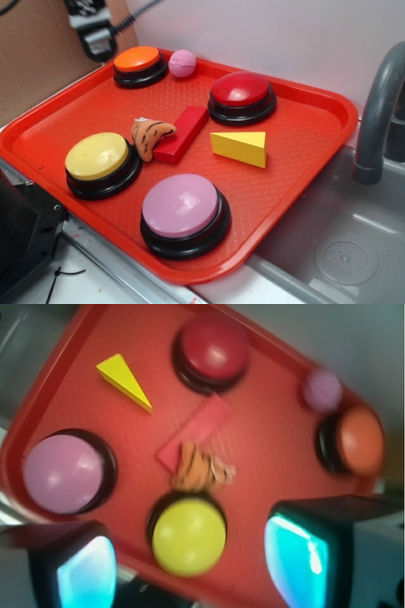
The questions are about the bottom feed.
Subtracting the depth of the surface at <77, 475> from that of the surface at <98, 345> gives 37 mm.
For the wedge @ <124, 380> versus the surface at <295, 375>, the deeper object is the surface at <295, 375>.
The camera sees the surface at <90, 397> at a depth of 218 mm.
Judging by eye, the surface at <203, 549> is 194 mm from the camera.
